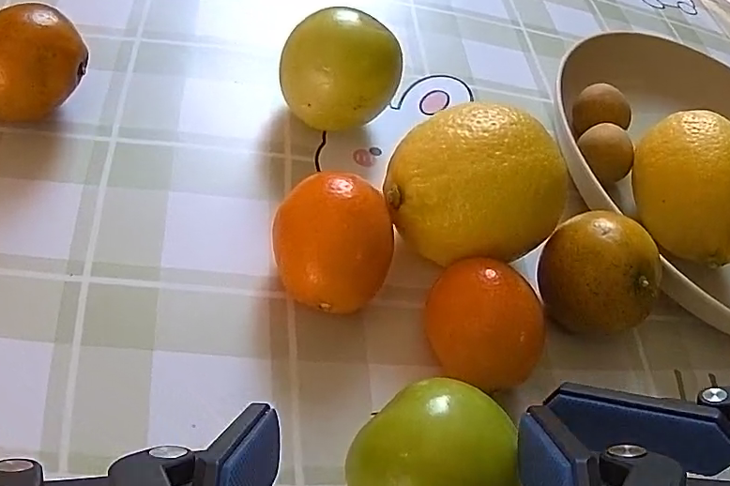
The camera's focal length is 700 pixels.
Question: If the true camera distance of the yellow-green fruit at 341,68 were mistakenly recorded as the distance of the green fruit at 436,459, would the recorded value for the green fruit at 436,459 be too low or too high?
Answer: Too high

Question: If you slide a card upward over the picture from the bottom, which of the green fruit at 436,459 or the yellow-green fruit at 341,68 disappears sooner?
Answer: The green fruit

